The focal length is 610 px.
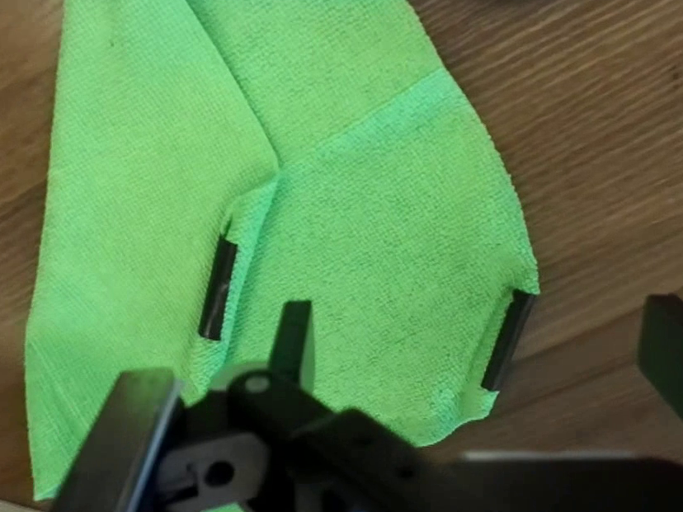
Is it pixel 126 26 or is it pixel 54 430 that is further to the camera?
pixel 54 430

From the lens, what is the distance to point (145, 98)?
0.262 metres

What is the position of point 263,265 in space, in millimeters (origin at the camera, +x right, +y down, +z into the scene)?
(-36, 5, 288)

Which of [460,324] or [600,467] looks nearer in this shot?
[600,467]

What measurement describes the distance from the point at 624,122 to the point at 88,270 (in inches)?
9.72

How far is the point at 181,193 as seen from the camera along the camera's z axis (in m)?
0.277

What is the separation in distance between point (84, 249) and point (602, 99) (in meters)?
0.237

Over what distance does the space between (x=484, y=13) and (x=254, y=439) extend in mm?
197

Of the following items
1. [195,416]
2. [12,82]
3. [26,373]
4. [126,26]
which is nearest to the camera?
[195,416]

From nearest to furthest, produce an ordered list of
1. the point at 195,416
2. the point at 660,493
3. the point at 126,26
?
the point at 660,493, the point at 195,416, the point at 126,26

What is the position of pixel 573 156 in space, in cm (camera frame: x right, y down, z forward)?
(9.9, -4.3, 25.2)

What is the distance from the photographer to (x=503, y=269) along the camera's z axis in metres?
0.273

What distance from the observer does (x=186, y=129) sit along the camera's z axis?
10.50 inches

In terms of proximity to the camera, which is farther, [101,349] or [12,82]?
[101,349]

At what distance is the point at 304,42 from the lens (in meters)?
0.250

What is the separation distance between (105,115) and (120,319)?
0.319 ft

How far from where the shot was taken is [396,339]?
0.963ft

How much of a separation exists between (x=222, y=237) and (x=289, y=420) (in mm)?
179

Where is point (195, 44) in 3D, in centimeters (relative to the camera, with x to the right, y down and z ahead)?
(-5.9, -8.7, 25.3)

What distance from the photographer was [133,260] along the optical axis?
0.947 ft

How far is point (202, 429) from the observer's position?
11.3 cm

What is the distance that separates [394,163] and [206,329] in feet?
0.380

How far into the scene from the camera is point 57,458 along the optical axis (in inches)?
11.83
